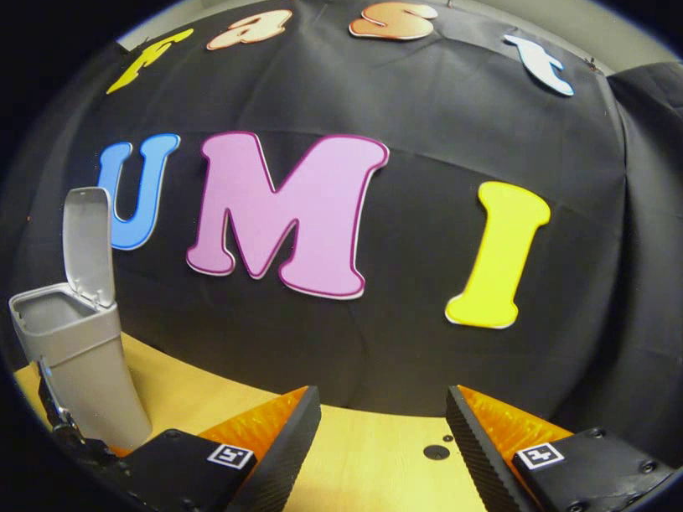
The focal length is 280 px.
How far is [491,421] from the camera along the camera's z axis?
8.1cm

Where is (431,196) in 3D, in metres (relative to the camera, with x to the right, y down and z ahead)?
(0.144, -0.113, 0.413)

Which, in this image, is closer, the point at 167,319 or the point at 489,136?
the point at 489,136

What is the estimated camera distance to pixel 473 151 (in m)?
0.397

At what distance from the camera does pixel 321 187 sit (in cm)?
42.7

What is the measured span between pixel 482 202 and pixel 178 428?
2.408 feet

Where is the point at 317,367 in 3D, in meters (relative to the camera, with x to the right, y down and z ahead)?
(-0.056, 0.258, 0.507)

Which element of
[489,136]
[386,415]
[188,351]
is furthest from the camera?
[188,351]

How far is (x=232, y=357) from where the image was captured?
1.763 feet

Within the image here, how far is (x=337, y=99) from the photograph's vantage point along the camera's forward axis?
41.3 cm

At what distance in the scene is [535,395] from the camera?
442 millimetres

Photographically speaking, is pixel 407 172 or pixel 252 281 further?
pixel 252 281

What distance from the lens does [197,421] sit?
14.84 inches

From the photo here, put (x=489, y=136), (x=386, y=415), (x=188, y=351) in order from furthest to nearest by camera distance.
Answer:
(x=188, y=351) > (x=386, y=415) > (x=489, y=136)

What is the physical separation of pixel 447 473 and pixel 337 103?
794mm

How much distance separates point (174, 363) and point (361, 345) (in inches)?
20.72

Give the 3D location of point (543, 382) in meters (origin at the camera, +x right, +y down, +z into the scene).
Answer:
(0.476, 0.339, 0.436)

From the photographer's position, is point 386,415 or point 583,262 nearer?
point 583,262

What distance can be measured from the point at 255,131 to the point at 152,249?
360 millimetres

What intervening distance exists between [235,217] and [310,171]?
0.162 meters

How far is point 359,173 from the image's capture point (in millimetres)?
417

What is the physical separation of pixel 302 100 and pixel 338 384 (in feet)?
2.121

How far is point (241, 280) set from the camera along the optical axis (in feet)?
1.573
